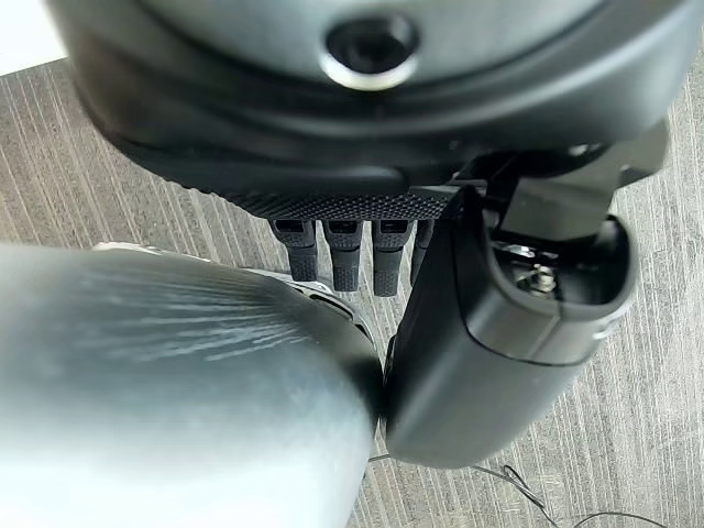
Question: Which has more distance from the camera: the spot at (x=153, y=292) or the spot at (x=32, y=486)?
Answer: the spot at (x=153, y=292)

Question: I want to know how far the spot at (x=262, y=262) is from the camera.
Answer: approximately 68.5 centimetres

Question: Camera-wise, the spot at (x=134, y=99) or the spot at (x=50, y=107), which is closer?
Answer: the spot at (x=134, y=99)

Question: Please tell me the depth of the spot at (x=530, y=179) as seen from the camera.
Answer: approximately 5.4 centimetres

Question: Next, the distance between the spot at (x=153, y=292) and the spot at (x=50, y=107).
Answer: approximately 82.4 centimetres

